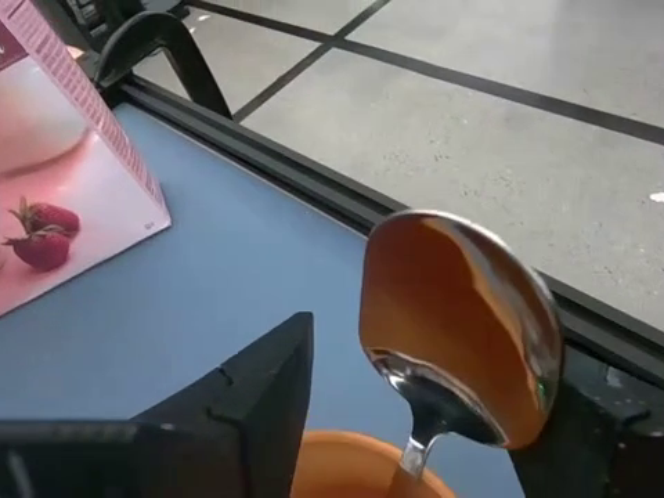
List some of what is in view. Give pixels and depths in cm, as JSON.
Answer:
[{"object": "spoon", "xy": [461, 325], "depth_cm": 7.5}, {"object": "cup", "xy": [363, 468], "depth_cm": 10.0}]

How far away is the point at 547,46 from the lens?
1.657 m

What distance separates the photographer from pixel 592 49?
1589 mm

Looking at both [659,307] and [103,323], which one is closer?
[103,323]

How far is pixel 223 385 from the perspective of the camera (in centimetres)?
6.8

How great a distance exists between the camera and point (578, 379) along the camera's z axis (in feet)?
0.220

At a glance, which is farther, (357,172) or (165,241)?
(357,172)

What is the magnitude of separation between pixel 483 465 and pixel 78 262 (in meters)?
0.255

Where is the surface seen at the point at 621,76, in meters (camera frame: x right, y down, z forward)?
(0.992, -0.590, 1.480)

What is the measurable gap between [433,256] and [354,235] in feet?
0.619

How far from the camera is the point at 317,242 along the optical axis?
0.265 m

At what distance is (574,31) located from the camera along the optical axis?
167.4cm

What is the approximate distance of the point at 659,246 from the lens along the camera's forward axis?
1.105 m

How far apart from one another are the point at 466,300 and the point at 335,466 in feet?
0.181

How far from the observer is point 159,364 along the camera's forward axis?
24.2 cm

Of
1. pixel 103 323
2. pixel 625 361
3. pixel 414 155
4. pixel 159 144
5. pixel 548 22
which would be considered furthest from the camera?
pixel 548 22

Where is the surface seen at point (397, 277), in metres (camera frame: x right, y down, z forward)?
(0.012, 0.005, 0.080)

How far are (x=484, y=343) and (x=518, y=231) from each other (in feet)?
4.120
